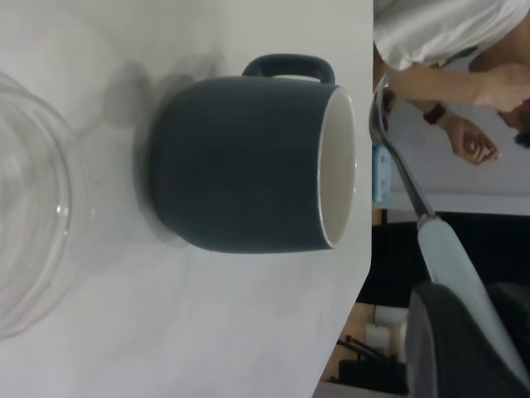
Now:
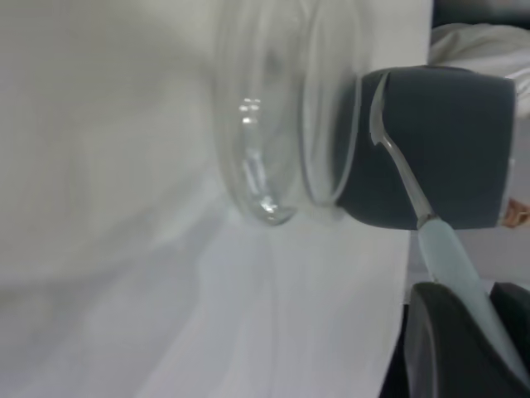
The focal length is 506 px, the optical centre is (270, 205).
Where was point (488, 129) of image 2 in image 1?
[289, 161]
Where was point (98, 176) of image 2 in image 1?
out of view
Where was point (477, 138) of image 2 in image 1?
[279, 171]
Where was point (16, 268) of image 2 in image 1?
out of view
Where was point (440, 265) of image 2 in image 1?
moved
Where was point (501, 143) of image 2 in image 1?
[302, 177]
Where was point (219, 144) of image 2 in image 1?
out of view
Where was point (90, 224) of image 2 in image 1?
out of view
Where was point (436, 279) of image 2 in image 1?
on the gripper
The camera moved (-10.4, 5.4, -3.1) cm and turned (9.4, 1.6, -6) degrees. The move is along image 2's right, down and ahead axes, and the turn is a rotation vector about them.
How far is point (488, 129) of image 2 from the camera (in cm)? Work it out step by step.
Same point in image 1: (289, 161)
Lens distortion: small
Without the rotation = (289, 161) rotated by (-9.4, -1.6, 6) degrees = (275, 246)
Parallax in x = 275 - 488 = -213 px
Pixels from centre = 275 - 270 = 5 px
Depth = (focal length · move right - pixels from centre · move ahead) / parallax = (506 · (-10.4) - 5 · (-3.1)) / (-213) = (-5262.4 - (-15.5)) / (-213) = -5246.9 / (-213) = 24.6 cm
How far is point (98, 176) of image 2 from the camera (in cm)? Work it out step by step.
Same point in image 1: out of view, so can't triangulate
Depth ≈ 11.2 cm
